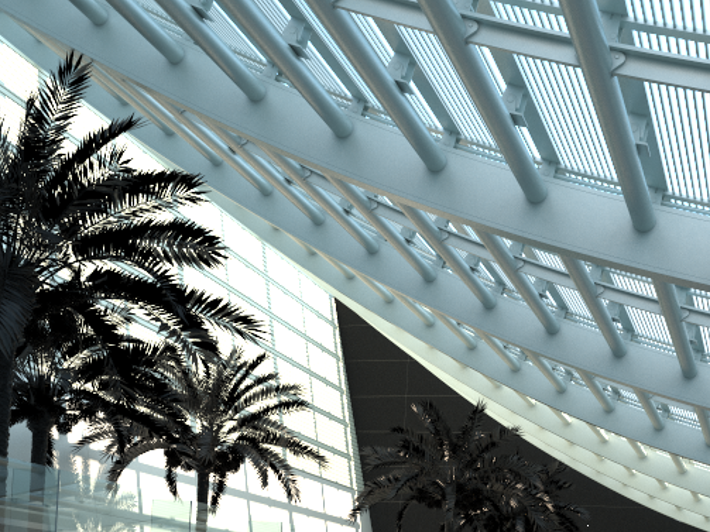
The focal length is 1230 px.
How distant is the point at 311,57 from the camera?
11200mm

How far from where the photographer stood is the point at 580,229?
10.7 m

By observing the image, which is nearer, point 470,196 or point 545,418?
point 470,196

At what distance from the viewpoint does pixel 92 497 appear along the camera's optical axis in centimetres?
1222

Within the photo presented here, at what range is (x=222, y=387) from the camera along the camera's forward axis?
82.9 feet

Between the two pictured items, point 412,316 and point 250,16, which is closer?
point 250,16

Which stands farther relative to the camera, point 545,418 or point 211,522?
point 545,418

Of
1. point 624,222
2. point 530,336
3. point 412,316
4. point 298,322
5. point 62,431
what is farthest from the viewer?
point 298,322

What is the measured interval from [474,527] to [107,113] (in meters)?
16.4

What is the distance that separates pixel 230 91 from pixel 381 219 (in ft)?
11.7

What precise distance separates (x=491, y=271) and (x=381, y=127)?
5.58m

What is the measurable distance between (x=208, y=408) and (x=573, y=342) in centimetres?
941

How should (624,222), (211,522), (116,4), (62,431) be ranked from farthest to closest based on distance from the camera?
(62,431), (211,522), (116,4), (624,222)

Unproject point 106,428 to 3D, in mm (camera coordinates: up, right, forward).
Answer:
(-3206, -5007, 24797)

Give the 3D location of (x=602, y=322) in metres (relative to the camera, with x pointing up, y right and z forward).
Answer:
(-0.66, 2.90, 14.68)

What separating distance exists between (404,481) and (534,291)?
47.5ft

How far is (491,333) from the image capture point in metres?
17.1

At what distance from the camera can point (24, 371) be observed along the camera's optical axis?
1891cm

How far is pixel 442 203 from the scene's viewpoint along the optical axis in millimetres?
11173

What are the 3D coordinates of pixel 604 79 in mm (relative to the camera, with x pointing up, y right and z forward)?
(1080, 1504, 7879)

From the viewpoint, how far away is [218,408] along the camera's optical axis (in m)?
23.3

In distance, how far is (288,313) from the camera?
131ft

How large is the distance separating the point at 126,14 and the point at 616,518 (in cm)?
3192
